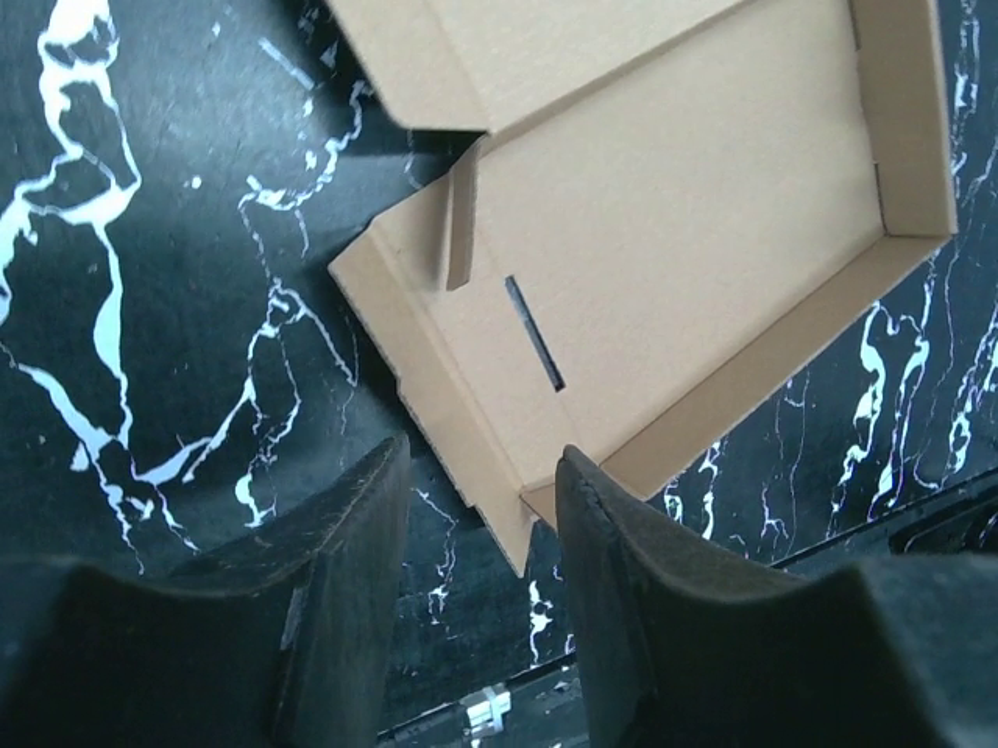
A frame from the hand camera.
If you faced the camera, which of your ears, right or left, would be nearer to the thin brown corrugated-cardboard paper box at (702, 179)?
left

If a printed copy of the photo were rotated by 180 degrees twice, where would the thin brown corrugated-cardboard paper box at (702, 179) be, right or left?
right

